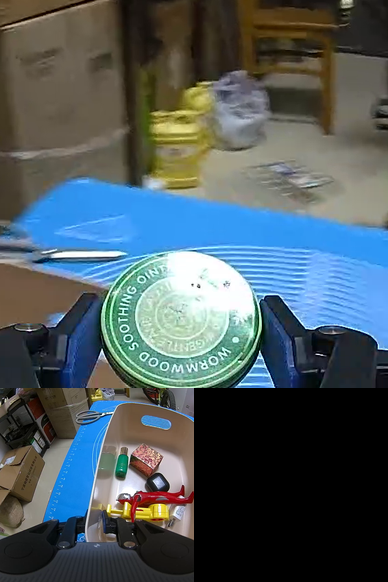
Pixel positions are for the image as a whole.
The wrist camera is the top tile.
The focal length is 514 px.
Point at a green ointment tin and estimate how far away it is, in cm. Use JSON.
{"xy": [182, 329], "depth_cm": 11.5}
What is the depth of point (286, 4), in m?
2.868
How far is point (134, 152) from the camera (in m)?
1.400
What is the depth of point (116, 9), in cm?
116.7
